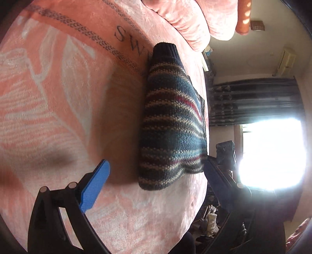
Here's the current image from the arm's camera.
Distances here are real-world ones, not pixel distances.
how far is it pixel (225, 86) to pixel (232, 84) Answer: About 18.8 cm
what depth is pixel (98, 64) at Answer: About 10.5 cm
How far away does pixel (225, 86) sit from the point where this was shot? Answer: About 231.3 cm
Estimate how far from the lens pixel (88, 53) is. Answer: About 9.3 cm
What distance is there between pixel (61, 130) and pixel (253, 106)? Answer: About 286.9 cm
